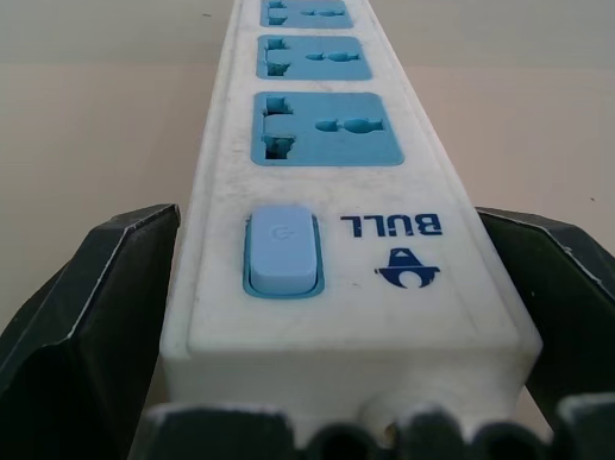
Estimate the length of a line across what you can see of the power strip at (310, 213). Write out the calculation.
Real span ≈ 5.4 cm
Endpoints: (194, 189), (496, 253)
Span in the image = √((496 − 194)² + (253 − 189)²) = 309 px
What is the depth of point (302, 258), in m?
0.072
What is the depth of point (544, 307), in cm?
7.2
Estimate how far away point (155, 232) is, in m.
0.085
